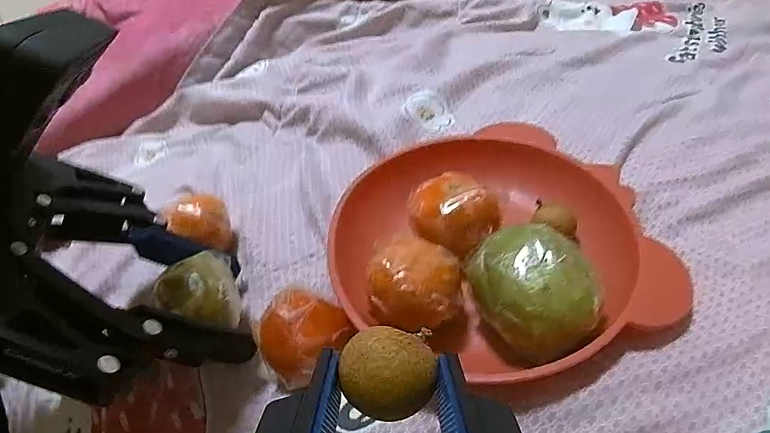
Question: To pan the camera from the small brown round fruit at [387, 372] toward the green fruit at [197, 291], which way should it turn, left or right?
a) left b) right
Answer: a)

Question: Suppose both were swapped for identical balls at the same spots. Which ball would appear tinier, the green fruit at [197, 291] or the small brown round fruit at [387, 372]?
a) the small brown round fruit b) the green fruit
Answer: b)

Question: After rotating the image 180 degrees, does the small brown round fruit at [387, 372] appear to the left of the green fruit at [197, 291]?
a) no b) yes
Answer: b)

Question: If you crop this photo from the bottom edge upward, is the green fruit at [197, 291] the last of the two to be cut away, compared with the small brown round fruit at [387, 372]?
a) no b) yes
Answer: b)

